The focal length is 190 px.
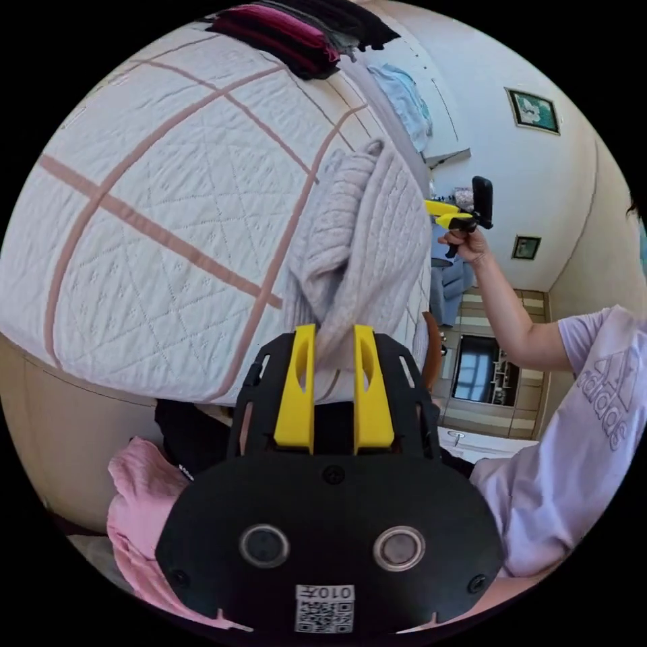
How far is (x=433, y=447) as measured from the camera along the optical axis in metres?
0.057

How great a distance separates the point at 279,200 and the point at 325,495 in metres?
0.223

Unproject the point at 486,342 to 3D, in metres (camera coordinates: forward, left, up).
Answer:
(2.743, -2.971, -0.221)

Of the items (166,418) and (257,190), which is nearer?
(257,190)

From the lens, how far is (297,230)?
0.606ft

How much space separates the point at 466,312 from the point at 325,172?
3.838m

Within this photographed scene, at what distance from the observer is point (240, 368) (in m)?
0.164

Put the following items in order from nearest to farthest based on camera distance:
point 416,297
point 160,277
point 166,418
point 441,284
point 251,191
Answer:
point 160,277
point 251,191
point 166,418
point 416,297
point 441,284

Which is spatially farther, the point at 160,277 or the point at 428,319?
the point at 428,319

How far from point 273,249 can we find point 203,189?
0.283 ft

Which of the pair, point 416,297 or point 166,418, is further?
point 416,297

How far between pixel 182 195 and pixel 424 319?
76.9 centimetres

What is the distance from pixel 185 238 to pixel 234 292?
2.35 inches

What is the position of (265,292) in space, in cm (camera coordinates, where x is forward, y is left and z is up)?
(16.9, 5.6, 3.5)

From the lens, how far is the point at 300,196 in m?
0.185

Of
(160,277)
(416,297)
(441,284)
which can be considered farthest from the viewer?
(441,284)

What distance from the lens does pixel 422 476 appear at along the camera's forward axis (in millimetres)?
43

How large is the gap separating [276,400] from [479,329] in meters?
3.905

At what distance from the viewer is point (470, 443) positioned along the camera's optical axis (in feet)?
4.379

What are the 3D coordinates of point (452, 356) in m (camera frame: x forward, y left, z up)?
(2.934, -2.282, -0.481)

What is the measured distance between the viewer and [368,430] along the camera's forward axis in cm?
6.4

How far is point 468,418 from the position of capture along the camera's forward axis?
2.496m

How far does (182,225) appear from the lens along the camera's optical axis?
10.2 centimetres
